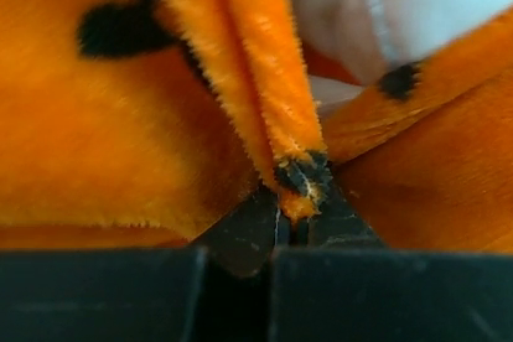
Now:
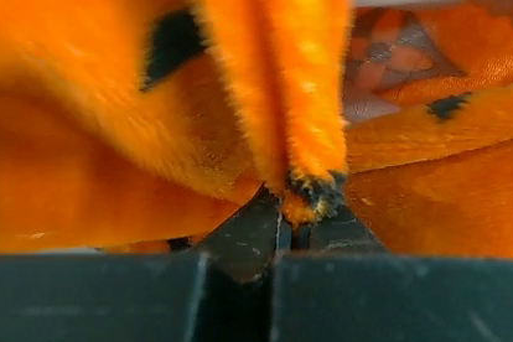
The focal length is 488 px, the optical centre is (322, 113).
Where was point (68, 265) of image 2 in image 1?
on the gripper
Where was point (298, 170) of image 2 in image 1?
moved
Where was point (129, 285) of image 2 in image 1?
on the gripper
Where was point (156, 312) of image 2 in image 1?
on the gripper
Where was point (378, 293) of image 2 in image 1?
on the gripper
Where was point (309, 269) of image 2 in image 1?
on the gripper
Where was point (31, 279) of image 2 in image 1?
on the gripper
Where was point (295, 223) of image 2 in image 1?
on the gripper
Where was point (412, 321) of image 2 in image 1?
on the gripper
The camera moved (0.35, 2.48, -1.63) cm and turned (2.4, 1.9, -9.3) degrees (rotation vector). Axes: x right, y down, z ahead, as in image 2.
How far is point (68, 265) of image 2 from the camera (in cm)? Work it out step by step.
Match in image 1: it moves with the camera, so can't triangulate
Estimated depth: about 3.4 cm
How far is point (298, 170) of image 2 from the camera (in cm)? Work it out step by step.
Match in image 1: it moved, so can't triangulate
Estimated depth: about 10.6 cm
